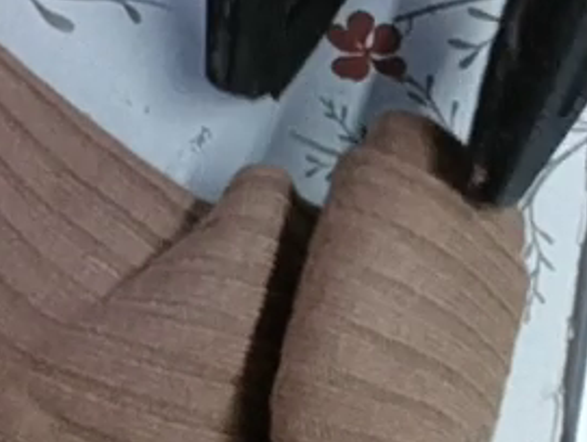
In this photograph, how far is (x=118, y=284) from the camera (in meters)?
0.111

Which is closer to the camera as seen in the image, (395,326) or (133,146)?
(395,326)

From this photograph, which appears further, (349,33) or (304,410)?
(349,33)

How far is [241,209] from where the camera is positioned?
11.5cm

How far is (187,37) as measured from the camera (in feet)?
0.446

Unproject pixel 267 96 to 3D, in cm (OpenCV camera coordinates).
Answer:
(-0.5, -2.3, 13.6)

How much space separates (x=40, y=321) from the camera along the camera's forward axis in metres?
0.105

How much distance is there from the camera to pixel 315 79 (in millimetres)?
141

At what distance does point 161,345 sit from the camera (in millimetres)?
103

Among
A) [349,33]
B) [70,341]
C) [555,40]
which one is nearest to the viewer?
[555,40]

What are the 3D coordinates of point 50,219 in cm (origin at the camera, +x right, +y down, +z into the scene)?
(-3.8, 0.0, 11.3)

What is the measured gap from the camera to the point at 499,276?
10.9 centimetres

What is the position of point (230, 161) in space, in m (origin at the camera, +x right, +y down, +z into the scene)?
(-0.011, -0.010, 0.129)

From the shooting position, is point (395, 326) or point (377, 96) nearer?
point (395, 326)

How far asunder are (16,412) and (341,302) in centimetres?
4.7

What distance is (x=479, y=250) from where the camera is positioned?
4.20 inches

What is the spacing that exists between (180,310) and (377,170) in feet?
0.114

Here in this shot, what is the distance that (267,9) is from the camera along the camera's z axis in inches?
4.66

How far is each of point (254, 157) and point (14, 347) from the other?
0.176ft

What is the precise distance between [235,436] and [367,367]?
2.2 centimetres

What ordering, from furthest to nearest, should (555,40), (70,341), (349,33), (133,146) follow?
(349,33) > (133,146) > (70,341) > (555,40)
